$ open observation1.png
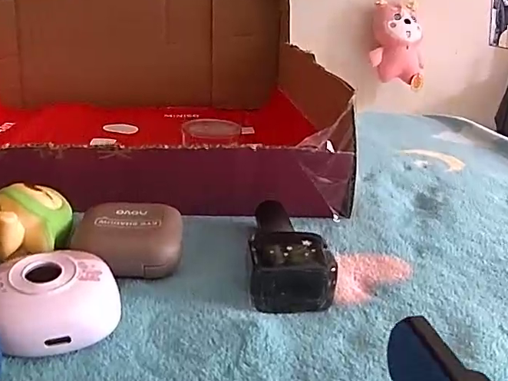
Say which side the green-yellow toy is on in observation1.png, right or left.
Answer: left
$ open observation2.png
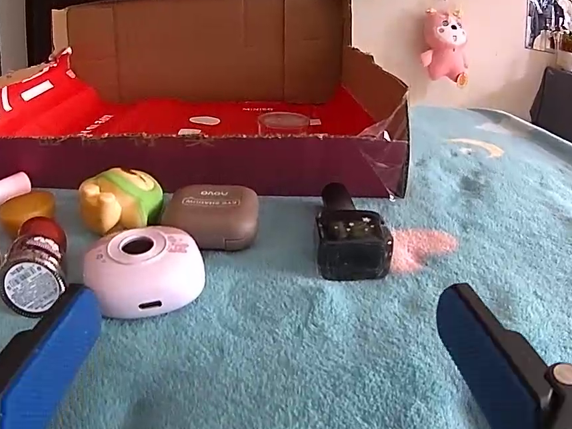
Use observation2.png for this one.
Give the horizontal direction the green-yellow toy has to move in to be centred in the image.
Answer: right
